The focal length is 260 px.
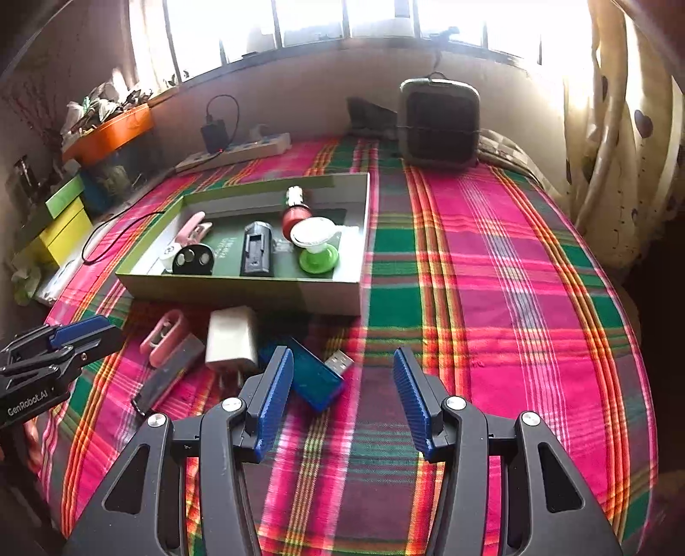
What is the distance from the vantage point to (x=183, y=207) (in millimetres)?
288

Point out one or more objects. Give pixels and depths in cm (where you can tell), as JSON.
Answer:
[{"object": "orange tray", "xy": [116, 128]}, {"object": "curtain", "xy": [621, 141]}, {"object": "blue USB stick", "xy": [315, 377], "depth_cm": 13.9}]

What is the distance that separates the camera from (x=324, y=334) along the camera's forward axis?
172 mm

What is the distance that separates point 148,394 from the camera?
13.6 cm

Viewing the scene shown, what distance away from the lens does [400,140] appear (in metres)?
0.328

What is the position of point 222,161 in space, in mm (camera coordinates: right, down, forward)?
(-235, -251, 445)

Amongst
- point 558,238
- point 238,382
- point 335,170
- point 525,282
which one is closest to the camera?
point 238,382

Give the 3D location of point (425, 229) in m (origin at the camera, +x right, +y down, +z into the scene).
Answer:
(0.080, -0.055, 0.236)

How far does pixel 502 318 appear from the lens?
16.3 centimetres

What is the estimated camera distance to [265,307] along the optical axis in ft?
0.607

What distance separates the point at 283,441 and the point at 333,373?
4.9 cm

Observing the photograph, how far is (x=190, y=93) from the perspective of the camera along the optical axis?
1.391 feet

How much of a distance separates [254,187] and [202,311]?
0.502 feet

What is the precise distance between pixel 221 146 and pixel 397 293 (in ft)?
1.599

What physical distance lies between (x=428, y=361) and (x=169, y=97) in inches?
30.01

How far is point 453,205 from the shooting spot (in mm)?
265

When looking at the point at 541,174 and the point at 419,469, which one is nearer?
the point at 419,469

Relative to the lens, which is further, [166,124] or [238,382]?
[166,124]
